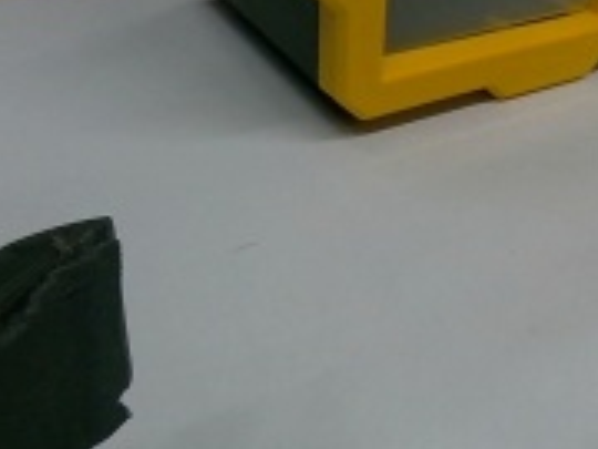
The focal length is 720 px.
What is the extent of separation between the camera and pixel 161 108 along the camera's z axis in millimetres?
289

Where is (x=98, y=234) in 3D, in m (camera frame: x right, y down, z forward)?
(-0.023, 0.001, 0.090)

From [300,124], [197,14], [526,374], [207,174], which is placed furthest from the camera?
[197,14]

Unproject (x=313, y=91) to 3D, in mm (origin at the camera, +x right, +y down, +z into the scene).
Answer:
(7, -55, 300)

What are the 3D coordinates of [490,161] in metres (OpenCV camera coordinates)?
(0.071, -0.023, 0.261)

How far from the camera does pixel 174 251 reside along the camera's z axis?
22.6 cm

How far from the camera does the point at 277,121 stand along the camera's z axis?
0.282 m

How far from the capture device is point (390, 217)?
0.236 meters

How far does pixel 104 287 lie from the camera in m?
0.089

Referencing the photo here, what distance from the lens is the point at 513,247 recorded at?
0.734 feet

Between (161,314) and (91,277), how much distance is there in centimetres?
12.2

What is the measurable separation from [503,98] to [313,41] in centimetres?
8.6

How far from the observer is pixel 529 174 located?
254 millimetres

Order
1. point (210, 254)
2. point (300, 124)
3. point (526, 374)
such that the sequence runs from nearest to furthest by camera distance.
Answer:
point (526, 374) < point (210, 254) < point (300, 124)

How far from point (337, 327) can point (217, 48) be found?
0.173m

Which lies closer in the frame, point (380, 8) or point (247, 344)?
point (247, 344)

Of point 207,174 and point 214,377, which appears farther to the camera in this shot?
point 207,174

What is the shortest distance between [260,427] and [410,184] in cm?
10.8

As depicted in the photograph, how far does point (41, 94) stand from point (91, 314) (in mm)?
231

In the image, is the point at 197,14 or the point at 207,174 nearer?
the point at 207,174

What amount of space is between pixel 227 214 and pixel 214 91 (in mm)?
80

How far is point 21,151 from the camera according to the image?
0.873ft

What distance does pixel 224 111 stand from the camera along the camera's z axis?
28.7cm
